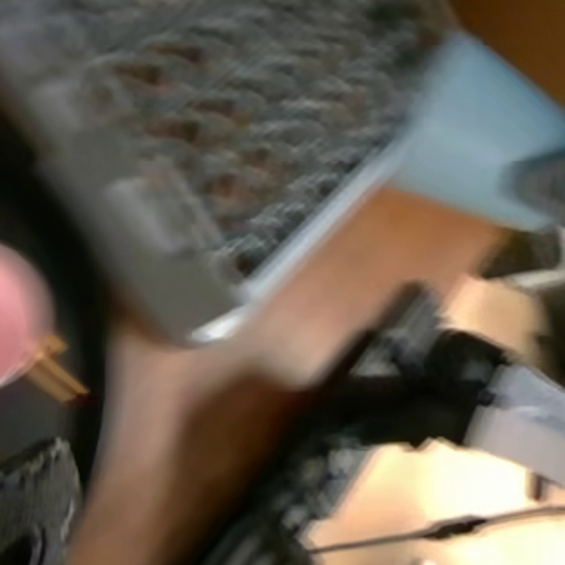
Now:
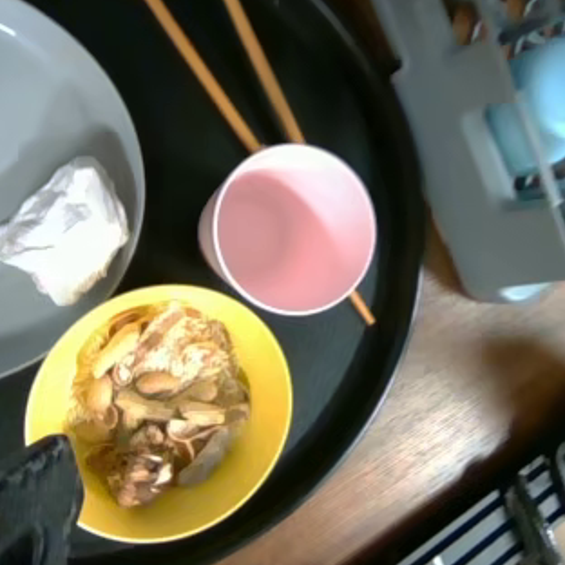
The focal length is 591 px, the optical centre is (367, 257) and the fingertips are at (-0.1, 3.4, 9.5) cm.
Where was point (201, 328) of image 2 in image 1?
out of view
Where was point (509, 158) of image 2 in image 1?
[162, 219]
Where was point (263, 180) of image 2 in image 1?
out of view
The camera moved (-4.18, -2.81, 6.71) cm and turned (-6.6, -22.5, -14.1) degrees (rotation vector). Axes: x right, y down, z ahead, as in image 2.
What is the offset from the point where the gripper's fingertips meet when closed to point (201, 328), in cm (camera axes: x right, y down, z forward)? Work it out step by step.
Match in image 1: out of view, so can't triangulate
Depth by eye ≈ 31.3 cm
Right of the camera = (x - centre x) · depth / focal length = (201 - 367) · 31.3 / 591 = -8.8 cm
Down from the camera = (y - centre y) · depth / focal length = (328 - 257) · 31.3 / 591 = 3.8 cm
Offset = (right, down, depth) - fingertips = (-8.8, 3.8, 31.3) - (-0.1, 3.4, 9.5) = (-8.7, 0.4, 21.8) cm
Between the fingers? no
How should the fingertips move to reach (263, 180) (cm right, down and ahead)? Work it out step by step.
Match in image 1: out of view, so can't triangulate
Depth by eye ≈ 29.8 cm
Right of the camera = (x - centre x) · depth / focal length = (263 - 367) · 29.8 / 591 = -5.2 cm
Down from the camera = (y - centre y) · depth / focal length = (180 - 257) · 29.8 / 591 = -3.9 cm
Offset = (right, down, depth) - fingertips = (-5.2, -3.9, 29.8) - (-0.1, 3.4, 9.5) = (-5.1, -7.3, 20.3) cm
Between the fingers? no
